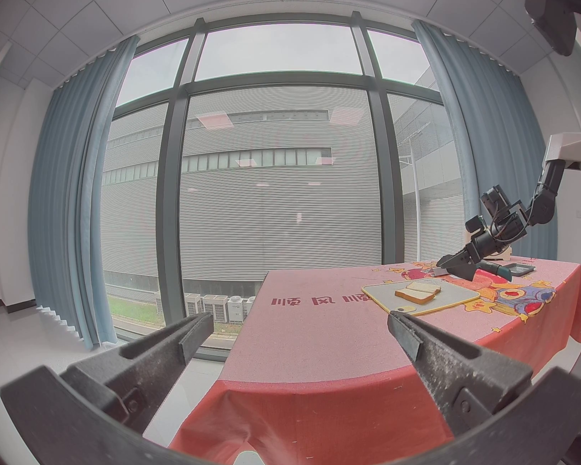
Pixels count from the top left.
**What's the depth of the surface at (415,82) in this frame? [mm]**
1079 mm

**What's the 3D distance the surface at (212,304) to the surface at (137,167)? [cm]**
116.2 cm

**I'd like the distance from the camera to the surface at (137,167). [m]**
1.118 m

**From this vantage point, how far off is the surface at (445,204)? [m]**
1.130 m

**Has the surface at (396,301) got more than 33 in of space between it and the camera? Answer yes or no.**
No

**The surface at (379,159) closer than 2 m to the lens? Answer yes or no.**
Yes

